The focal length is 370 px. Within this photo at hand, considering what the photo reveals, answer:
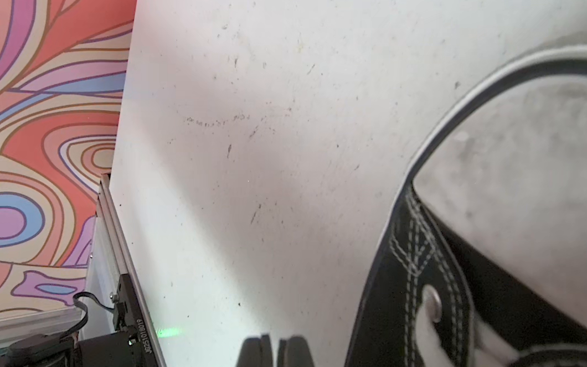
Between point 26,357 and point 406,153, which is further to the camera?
point 26,357

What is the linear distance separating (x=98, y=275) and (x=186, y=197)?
0.359m

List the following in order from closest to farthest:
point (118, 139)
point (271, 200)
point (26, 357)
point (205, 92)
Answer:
point (271, 200), point (205, 92), point (26, 357), point (118, 139)

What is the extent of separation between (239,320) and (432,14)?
0.729 ft

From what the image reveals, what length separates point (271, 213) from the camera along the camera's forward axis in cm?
24.1

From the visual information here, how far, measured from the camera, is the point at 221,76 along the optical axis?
29.4 centimetres

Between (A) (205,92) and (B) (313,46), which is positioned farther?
(A) (205,92)

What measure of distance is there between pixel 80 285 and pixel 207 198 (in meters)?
0.543

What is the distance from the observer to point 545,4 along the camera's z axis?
0.382ft

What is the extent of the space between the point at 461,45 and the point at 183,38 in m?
0.292

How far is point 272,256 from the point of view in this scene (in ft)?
0.794

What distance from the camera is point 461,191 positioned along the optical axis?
0.344 ft

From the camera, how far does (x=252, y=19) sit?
0.837 feet

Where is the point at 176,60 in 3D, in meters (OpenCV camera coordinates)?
(-0.120, -0.119, 0.370)

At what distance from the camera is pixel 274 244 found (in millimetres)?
239

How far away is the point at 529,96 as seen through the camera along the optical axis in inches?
3.55

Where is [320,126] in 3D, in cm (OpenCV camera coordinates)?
(1.4, -3.0, 20.1)

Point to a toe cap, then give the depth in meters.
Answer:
(573, 184), 0.083 meters
